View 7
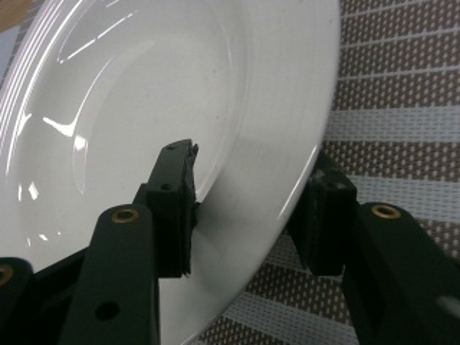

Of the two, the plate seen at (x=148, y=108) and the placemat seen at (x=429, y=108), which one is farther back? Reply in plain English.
The plate, I'd say.
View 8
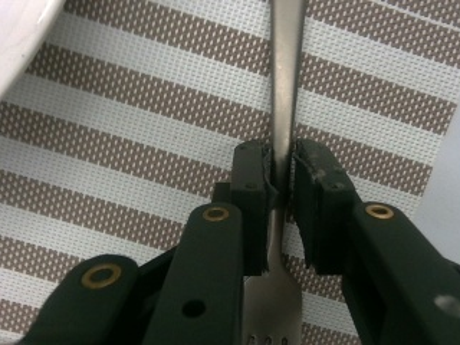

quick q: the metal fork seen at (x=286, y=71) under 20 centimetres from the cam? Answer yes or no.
yes
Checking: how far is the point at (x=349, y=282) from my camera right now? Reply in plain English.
Somewhere near 7.2 centimetres.
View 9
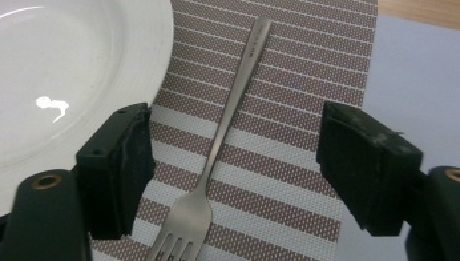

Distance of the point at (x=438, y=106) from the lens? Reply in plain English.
Roughly 18.6 centimetres from the viewpoint.
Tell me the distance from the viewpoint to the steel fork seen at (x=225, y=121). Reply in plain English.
17.9 centimetres, roughly.
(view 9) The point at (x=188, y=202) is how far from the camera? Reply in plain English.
16.2 centimetres.
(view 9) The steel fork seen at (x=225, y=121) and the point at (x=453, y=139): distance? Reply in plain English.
Just about 13.6 centimetres.
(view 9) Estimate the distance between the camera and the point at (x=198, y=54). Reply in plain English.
Its depth is about 20.2 centimetres.
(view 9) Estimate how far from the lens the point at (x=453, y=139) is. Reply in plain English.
17.7 centimetres or so.
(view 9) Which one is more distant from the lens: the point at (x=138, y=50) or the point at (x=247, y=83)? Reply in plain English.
The point at (x=247, y=83), I'd say.
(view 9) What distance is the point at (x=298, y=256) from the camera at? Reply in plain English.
15.2 centimetres, roughly.
